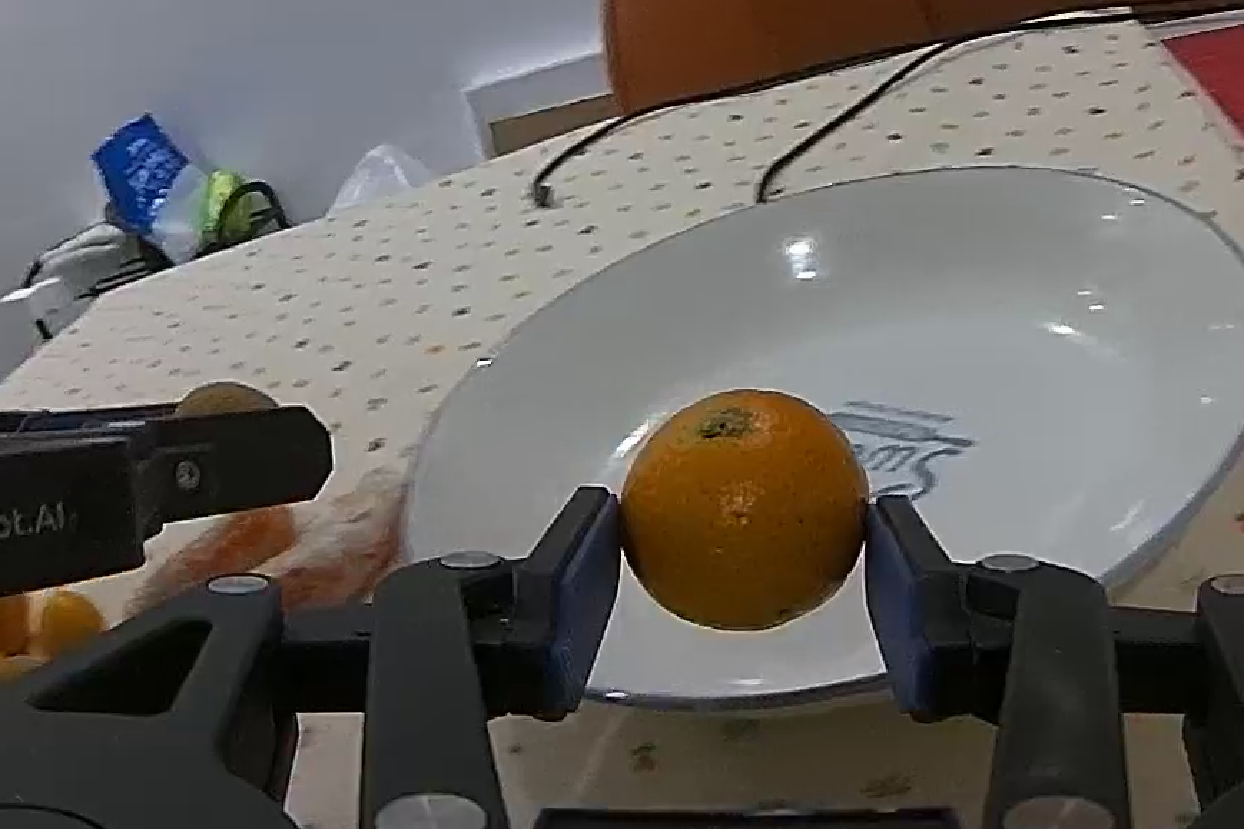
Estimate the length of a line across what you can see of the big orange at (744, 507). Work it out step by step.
Physical size: about 3.3 cm
Edge pixels: (744, 391), (744, 630)
Size in pixels = 630 - 391 = 239 px
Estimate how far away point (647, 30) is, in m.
0.655
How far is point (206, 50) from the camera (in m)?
1.890
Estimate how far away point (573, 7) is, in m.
1.816
